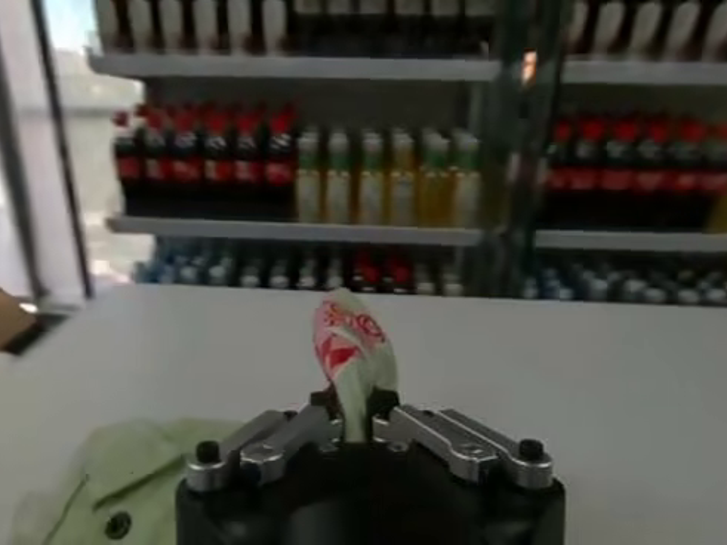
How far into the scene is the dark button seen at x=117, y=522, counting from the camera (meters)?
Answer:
Approx. 0.29 m
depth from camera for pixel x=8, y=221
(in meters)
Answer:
Approx. 1.75 m
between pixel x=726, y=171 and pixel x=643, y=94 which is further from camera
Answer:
Pixel x=643, y=94
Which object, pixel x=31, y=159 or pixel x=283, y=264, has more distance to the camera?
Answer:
Pixel x=31, y=159
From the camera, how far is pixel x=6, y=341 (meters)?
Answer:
Approx. 1.71 m
